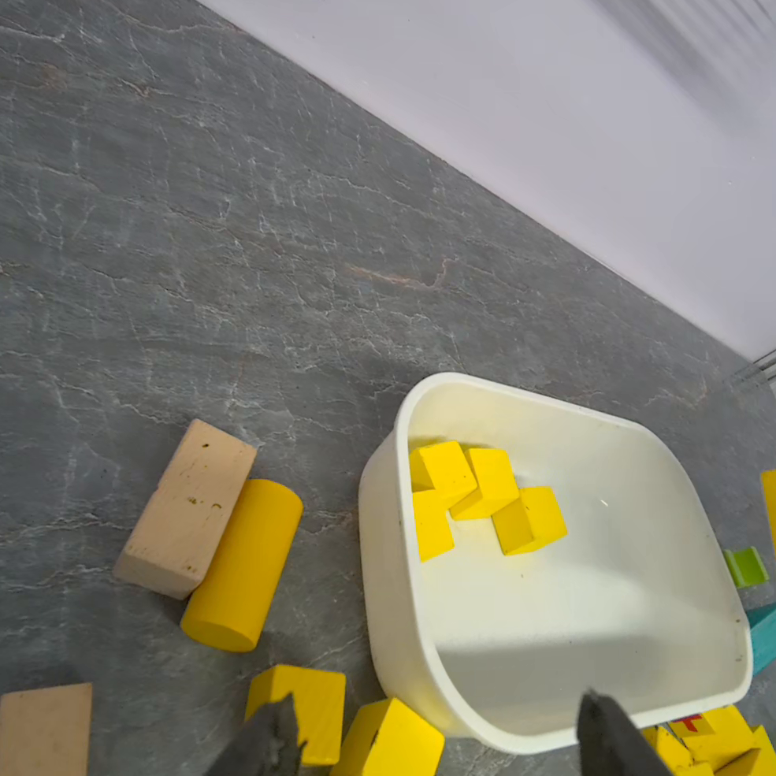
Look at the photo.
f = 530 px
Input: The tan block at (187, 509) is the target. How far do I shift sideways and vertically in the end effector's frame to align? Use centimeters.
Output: Left 9.2 centimeters; down 3.1 centimeters
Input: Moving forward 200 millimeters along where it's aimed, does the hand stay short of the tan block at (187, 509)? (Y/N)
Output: N
